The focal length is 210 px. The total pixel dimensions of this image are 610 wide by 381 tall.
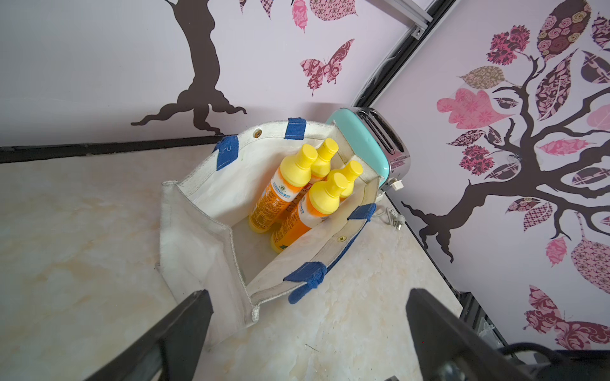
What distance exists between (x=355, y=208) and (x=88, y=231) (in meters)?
0.425

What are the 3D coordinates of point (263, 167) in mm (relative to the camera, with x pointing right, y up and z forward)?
(-80, 27, 390)

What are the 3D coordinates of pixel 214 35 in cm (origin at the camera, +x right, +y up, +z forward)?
(-17.7, 26.3, 40.6)

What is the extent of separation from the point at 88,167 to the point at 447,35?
3.137 feet

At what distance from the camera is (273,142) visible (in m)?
0.357

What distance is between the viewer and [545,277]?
0.593 metres

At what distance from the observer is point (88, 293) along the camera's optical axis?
0.299 metres

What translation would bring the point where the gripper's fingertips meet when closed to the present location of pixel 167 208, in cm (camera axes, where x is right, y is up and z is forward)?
(-14.5, 2.5, 12.7)

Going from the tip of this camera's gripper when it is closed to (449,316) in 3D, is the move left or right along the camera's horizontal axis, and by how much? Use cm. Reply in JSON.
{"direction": "right", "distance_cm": 4.8}

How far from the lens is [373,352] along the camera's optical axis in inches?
18.03

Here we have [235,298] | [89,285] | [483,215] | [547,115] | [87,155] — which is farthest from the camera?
[483,215]

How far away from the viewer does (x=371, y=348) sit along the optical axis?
460 millimetres

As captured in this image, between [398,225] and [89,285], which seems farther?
[398,225]

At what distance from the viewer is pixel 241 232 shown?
45.4 centimetres

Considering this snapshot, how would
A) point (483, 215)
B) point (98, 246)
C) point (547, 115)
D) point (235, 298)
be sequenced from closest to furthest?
point (235, 298)
point (98, 246)
point (547, 115)
point (483, 215)

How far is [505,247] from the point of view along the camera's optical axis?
646 millimetres

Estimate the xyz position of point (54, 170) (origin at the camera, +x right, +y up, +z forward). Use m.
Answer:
(-0.420, 0.018, 0.354)

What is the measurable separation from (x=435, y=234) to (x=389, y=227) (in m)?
0.218

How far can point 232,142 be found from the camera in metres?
0.265

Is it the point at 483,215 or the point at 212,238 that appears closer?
the point at 212,238

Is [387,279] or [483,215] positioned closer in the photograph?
[387,279]

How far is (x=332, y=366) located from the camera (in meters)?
0.403

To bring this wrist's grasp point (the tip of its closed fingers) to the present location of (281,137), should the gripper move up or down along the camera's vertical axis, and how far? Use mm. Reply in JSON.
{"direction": "up", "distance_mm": 121}

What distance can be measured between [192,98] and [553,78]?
0.860m

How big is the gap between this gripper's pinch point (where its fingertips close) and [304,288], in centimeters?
17.2

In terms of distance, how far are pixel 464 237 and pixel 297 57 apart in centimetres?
75.3

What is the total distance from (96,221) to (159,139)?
21.9 cm
